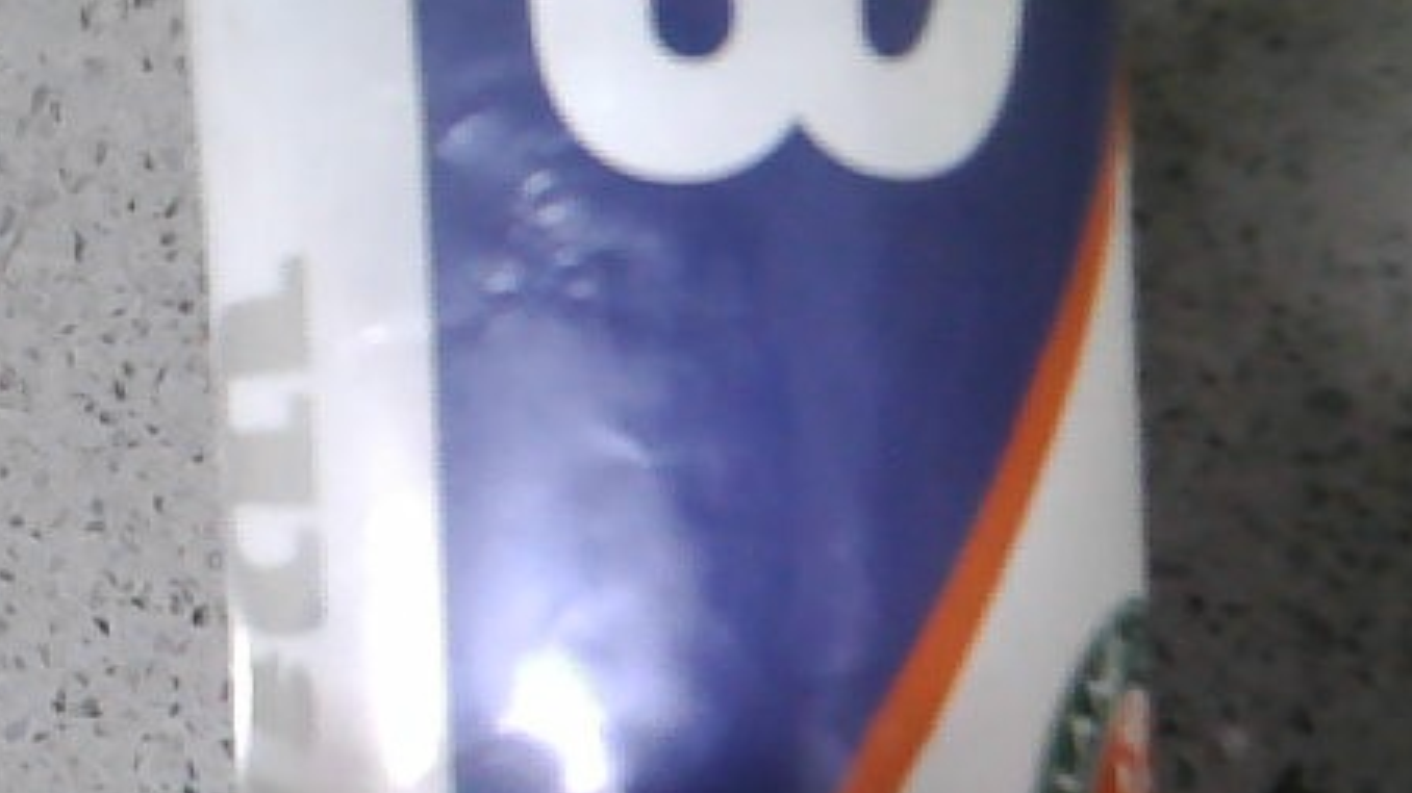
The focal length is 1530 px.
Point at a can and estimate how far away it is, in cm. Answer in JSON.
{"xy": [670, 248], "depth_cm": 8.3}
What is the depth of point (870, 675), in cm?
8.5
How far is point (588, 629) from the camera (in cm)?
8.3
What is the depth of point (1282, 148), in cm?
14.0
